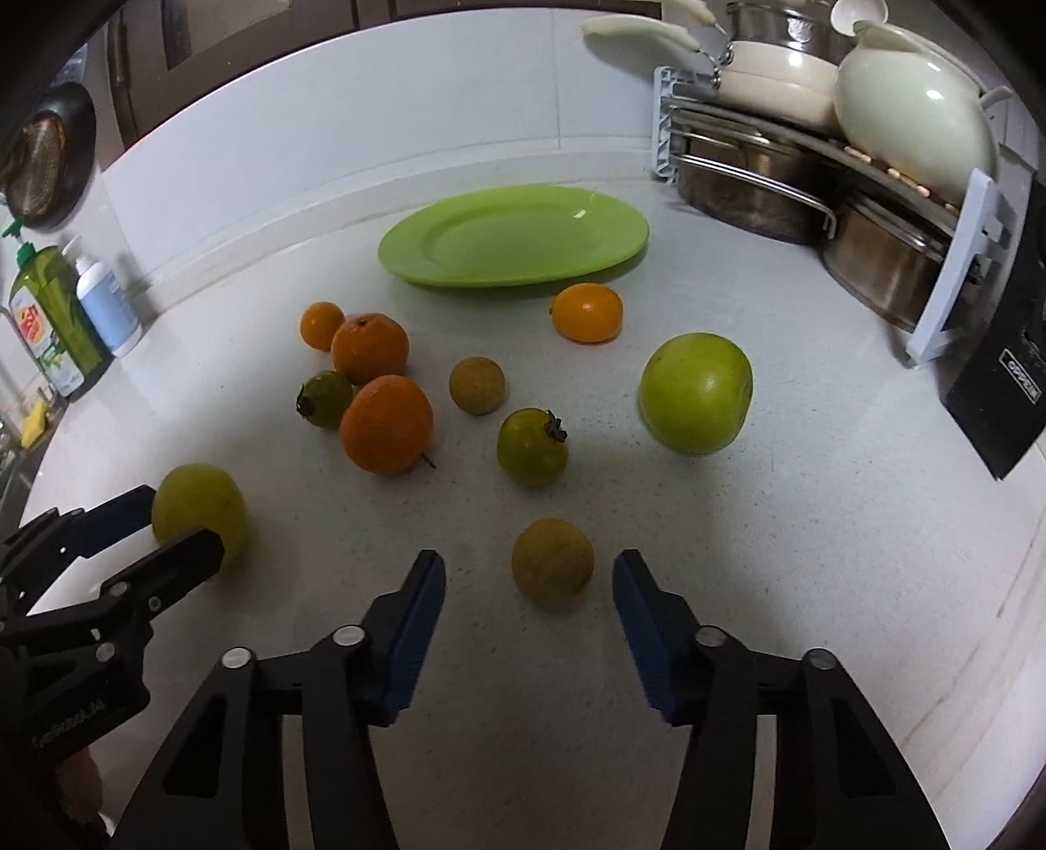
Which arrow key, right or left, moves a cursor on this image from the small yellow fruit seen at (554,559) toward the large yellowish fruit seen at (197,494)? Left.
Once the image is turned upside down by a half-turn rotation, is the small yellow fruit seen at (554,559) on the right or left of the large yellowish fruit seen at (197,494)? Left.
